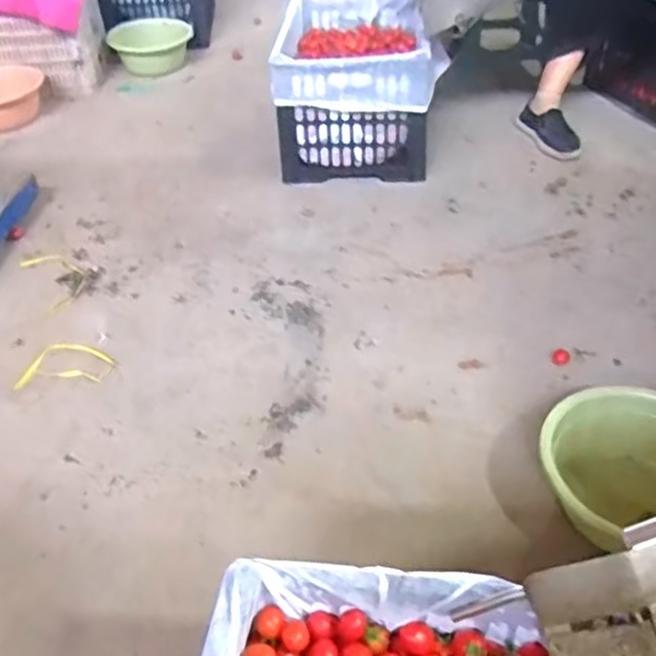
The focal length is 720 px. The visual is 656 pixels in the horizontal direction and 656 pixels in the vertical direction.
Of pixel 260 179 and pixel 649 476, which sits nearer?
pixel 649 476

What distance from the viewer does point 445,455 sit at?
105.7cm

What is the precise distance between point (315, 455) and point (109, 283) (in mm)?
615

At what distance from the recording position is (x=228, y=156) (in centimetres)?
177.0

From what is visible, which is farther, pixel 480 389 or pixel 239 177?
pixel 239 177

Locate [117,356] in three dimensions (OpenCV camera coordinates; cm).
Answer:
(-36.9, 5.0, 125.7)

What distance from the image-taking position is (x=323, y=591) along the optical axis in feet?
2.063

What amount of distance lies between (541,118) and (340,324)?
0.835 m

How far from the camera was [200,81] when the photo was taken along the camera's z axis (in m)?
2.255

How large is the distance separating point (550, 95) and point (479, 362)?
0.848m

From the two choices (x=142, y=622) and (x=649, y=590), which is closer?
(x=649, y=590)

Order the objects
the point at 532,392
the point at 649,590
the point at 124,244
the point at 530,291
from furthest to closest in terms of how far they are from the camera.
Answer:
1. the point at 124,244
2. the point at 530,291
3. the point at 532,392
4. the point at 649,590

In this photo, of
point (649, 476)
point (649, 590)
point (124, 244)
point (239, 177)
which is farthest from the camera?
point (239, 177)

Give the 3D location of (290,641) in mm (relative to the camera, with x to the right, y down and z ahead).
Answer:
(-32, 276, 627)

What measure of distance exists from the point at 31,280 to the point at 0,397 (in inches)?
12.97

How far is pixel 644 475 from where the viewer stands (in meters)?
1.014

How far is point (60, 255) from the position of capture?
4.914ft

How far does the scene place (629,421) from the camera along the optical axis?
1.003 meters

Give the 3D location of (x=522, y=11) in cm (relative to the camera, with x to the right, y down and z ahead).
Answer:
(58.1, -94.6, 215.1)

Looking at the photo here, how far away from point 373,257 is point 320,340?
0.880 feet

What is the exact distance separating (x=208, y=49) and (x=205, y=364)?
1.548 metres

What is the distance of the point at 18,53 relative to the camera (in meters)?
1.976

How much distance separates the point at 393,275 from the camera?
4.585ft
